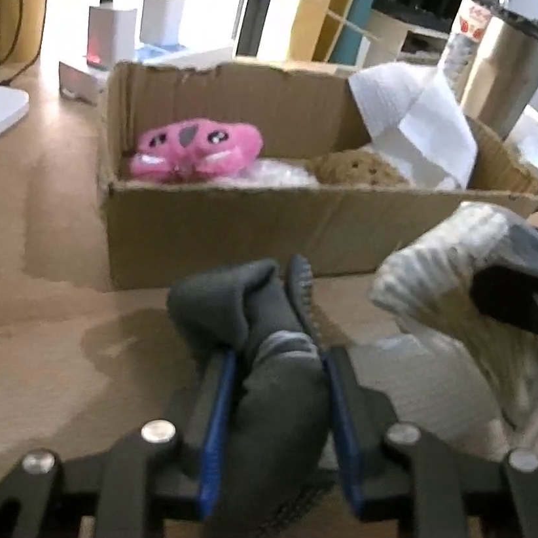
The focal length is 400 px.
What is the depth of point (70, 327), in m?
0.16
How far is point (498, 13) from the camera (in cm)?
33.1
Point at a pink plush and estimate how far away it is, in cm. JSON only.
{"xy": [194, 149], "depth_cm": 20.9}
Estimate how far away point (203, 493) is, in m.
0.07
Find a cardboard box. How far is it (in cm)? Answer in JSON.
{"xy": [165, 232], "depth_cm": 15.4}
